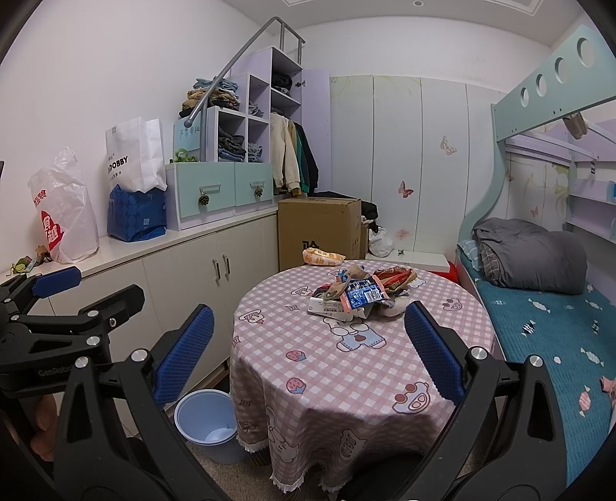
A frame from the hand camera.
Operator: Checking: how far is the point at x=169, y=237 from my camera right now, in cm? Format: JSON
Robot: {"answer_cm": 84.1}
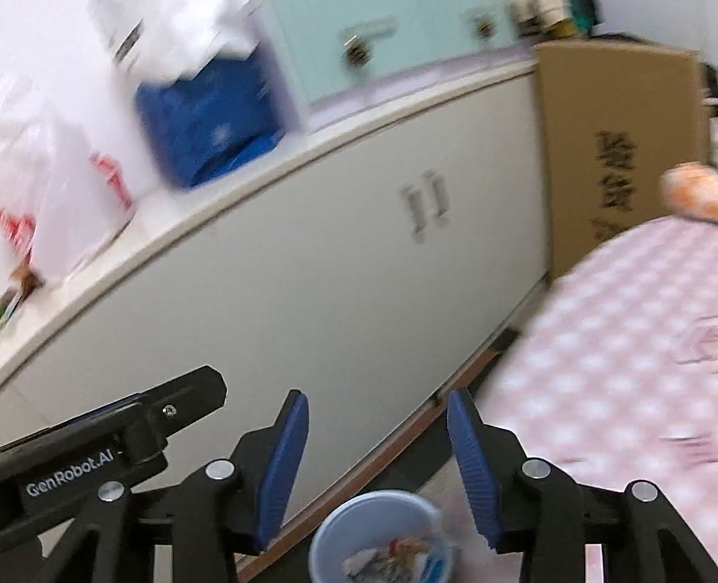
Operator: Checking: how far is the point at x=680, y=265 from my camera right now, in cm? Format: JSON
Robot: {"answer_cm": 22.5}
